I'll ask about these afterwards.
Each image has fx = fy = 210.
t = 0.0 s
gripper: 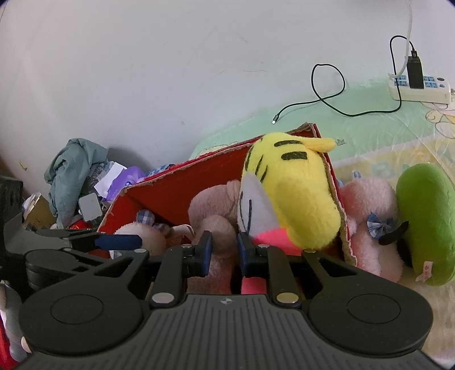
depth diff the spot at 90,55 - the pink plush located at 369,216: 35.0cm
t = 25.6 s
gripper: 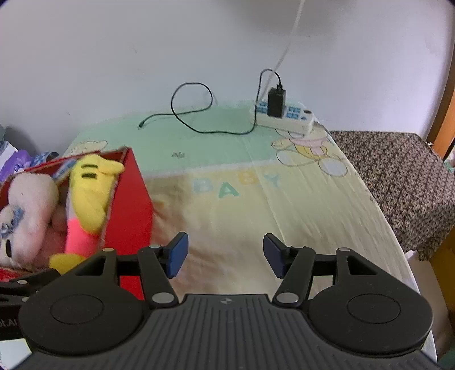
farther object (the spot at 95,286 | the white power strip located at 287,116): the white power strip located at 287,116
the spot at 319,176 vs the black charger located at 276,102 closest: the spot at 319,176
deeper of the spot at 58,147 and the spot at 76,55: the spot at 58,147
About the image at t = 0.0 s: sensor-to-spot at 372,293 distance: 4.9cm
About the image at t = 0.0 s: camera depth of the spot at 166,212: 33.5cm
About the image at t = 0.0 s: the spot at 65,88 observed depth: 62.0cm
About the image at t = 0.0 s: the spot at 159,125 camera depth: 69.1cm
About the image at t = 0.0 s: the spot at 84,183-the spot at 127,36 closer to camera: the spot at 127,36
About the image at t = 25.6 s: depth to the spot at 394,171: 58.3cm
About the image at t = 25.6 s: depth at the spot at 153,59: 50.8cm
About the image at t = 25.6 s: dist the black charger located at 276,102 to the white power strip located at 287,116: 5.3cm
